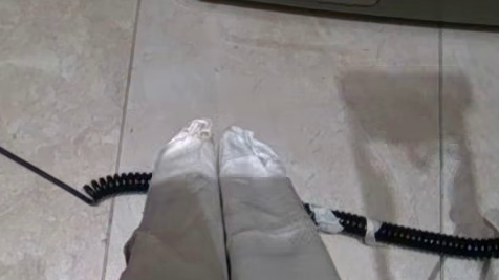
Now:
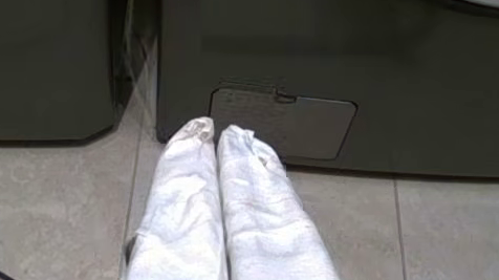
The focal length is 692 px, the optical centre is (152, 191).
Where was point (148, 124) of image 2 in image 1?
out of view
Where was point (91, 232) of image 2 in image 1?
[88, 90]
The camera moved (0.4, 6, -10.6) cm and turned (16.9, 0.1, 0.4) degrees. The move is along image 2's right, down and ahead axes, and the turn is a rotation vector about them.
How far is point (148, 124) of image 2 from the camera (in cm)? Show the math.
Match in image 1: out of view, so can't triangulate
Estimated depth ≈ 90.9 cm
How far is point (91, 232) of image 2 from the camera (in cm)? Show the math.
Match in image 1: (88, 90)
Lens distortion: small
Corrected for the turn = (88, 90) rotated by (-16.9, -0.1, -0.4) degrees = (87, 296)
Parallax in y = 296 − 232 = 64 px
Pixels from centre = 296 − 191 = 105 px
Depth = (focal length × move down − pixels from centre × move ahead) ÷ parallax = (692 × 6 − 105 × (-10.6)) ÷ 64 = (4152 − (-1113)) ÷ 64 = 5265 ÷ 64 = 82.3 cm
